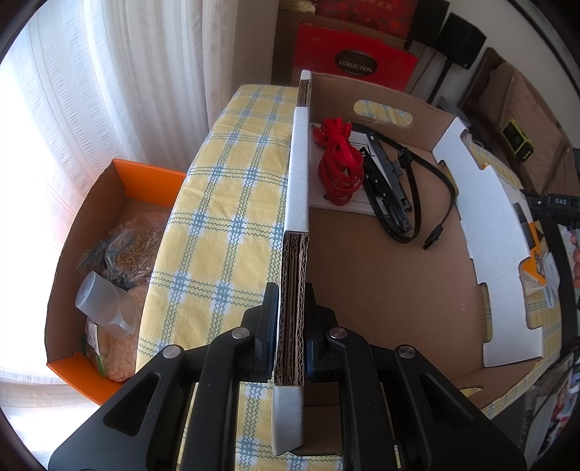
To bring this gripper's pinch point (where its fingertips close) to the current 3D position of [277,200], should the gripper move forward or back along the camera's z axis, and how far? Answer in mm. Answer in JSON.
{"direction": "forward", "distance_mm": 33}

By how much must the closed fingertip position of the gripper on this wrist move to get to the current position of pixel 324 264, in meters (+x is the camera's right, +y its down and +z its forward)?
(0.023, -0.015, 0.008)

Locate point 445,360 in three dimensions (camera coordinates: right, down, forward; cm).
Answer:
(11.3, 9.1, 11.1)

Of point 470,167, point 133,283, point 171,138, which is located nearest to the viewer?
point 470,167

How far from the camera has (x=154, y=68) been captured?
19.7 centimetres

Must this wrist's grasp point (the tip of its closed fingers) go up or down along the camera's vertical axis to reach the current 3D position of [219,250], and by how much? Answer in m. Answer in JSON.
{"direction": "up", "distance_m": 0.023}

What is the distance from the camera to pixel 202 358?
0.228 feet

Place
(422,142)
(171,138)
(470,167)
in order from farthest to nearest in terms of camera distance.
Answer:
1. (171,138)
2. (422,142)
3. (470,167)

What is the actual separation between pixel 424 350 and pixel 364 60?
0.62 metres

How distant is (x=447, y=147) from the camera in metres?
0.18

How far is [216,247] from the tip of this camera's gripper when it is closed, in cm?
5.4

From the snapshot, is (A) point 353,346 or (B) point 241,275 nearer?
(A) point 353,346

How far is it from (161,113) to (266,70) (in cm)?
26.4

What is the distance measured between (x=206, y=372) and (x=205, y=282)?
7.9 cm

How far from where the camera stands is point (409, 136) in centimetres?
20.8

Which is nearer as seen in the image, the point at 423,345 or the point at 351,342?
the point at 351,342

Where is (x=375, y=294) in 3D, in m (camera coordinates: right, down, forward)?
(0.056, 0.039, 0.132)

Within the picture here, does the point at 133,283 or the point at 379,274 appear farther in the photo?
the point at 133,283

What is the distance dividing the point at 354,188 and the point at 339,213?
2.2 cm

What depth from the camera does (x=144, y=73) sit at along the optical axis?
195 mm

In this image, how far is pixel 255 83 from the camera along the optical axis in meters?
0.39

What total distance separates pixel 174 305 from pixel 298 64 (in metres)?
0.59

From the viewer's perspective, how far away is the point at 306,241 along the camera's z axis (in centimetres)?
8.5

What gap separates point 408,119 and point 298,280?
0.706ft

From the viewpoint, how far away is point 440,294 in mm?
134

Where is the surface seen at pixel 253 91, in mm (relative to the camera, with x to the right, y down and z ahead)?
(-44, -182, 244)

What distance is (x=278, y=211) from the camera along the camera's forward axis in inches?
6.25
